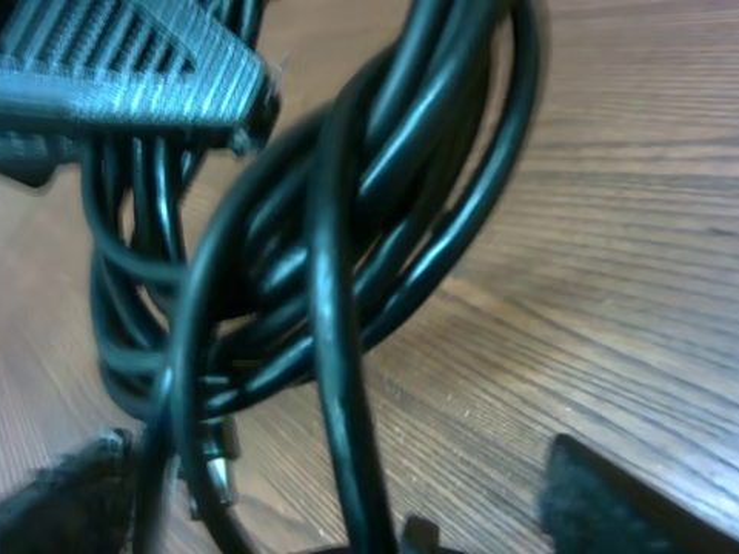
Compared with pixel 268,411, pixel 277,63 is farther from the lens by 22.3 cm.
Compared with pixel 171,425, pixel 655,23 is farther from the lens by 21.4 cm.
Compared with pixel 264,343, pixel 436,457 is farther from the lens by 14.9 cm.
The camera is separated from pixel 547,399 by 24.0 cm.
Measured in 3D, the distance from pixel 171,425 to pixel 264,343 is 2.4 cm.
